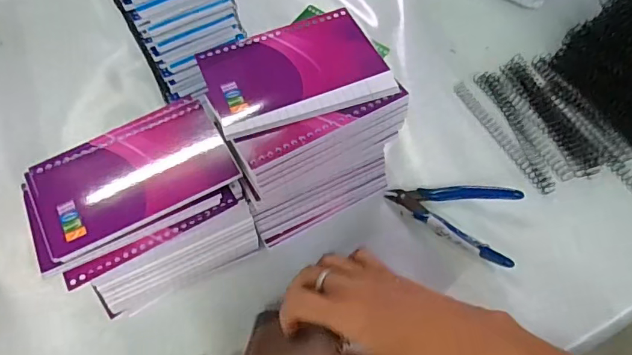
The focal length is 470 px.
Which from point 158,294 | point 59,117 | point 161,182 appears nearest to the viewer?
point 161,182

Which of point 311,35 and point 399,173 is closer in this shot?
point 311,35

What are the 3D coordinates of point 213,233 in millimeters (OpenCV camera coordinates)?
(-83, 45, 385)

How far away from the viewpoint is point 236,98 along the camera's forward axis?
1.131ft

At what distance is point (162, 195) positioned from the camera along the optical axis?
33.1 cm

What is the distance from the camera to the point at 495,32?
1.914 feet

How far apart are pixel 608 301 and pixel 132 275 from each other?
1.298ft

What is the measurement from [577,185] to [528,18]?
0.241 m

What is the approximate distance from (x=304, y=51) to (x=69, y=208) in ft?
0.669

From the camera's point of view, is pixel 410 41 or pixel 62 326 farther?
pixel 410 41

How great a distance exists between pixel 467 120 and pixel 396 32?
156mm

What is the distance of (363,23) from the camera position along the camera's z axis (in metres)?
0.577

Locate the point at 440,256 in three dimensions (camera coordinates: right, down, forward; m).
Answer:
(0.109, 0.069, 0.415)

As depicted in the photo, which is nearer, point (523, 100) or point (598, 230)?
point (598, 230)

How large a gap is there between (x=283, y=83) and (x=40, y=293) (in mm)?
289

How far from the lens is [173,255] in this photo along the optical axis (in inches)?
15.07

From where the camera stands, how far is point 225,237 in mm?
395

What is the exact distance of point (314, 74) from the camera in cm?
35.6

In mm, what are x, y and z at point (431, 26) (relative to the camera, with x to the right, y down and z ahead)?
(145, -190, 596)

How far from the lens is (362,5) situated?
603mm

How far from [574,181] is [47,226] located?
1.496 feet

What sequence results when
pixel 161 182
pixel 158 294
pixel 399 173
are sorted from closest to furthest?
pixel 161 182, pixel 158 294, pixel 399 173

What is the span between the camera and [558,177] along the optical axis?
460mm
